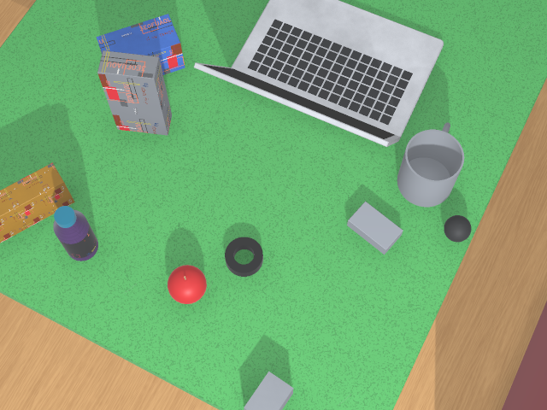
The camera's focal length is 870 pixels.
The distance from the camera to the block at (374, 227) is 1.38 m.
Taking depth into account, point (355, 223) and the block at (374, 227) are 0.03 m apart.
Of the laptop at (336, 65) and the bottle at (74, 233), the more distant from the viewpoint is the laptop.
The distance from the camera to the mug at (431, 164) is 1.44 m.
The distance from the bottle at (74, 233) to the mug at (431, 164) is 0.59 m.
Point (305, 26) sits 1.54 m from the camera.
